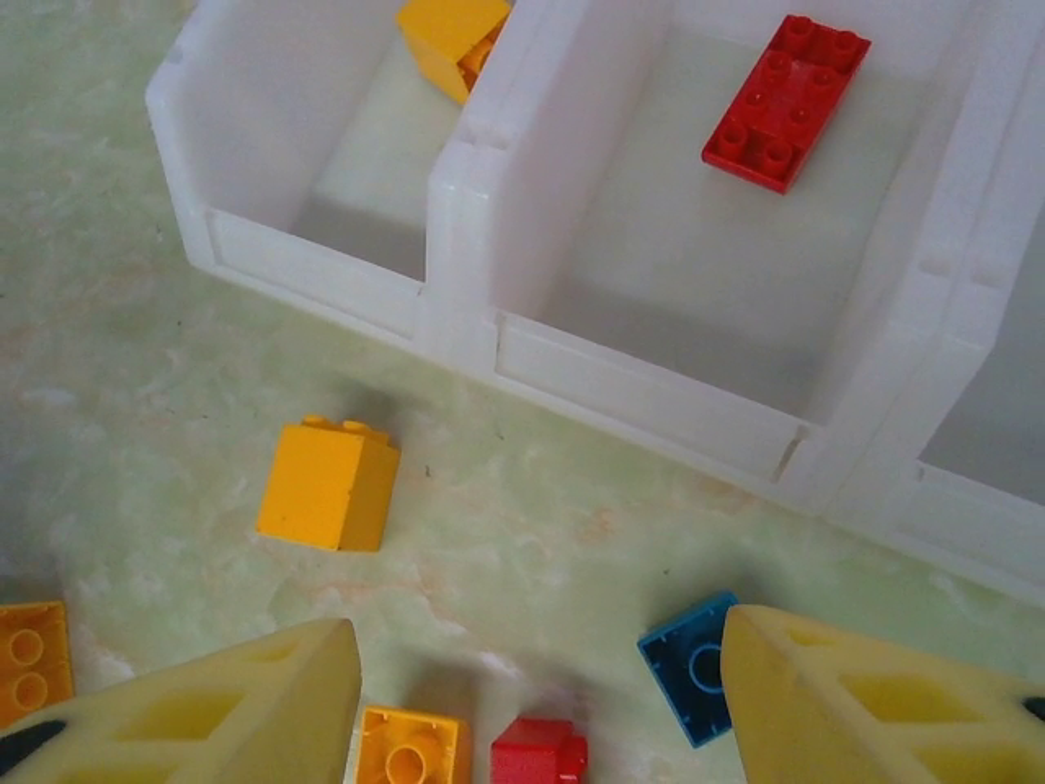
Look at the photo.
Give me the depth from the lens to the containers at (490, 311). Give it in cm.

19.4 centimetres.

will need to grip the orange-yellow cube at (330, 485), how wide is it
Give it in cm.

I'd put it at 4.2 centimetres.

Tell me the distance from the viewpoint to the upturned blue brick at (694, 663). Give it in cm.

18.4 centimetres, roughly.

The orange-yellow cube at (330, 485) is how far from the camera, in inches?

8.3 inches, roughly.

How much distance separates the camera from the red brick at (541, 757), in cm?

I'd estimate 17.6 centimetres.

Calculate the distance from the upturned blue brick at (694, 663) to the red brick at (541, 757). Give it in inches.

About 2.0 inches, straight-line.

